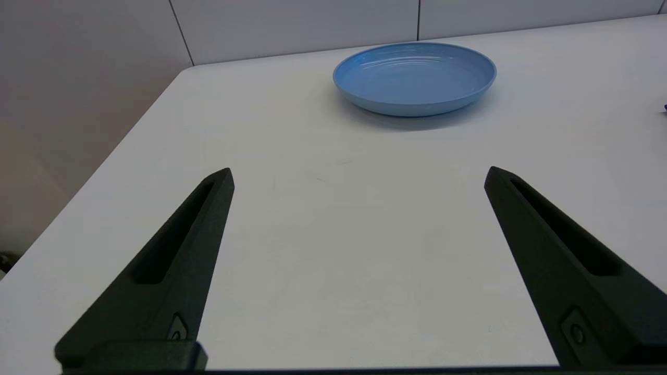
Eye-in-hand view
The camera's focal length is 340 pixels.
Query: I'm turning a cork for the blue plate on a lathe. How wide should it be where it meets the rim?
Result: About 18.9 centimetres.
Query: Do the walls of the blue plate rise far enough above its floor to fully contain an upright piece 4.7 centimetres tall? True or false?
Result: False.
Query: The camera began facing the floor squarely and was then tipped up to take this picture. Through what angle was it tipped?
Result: About 50°.
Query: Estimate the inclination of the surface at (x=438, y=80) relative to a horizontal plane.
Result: About 1°.
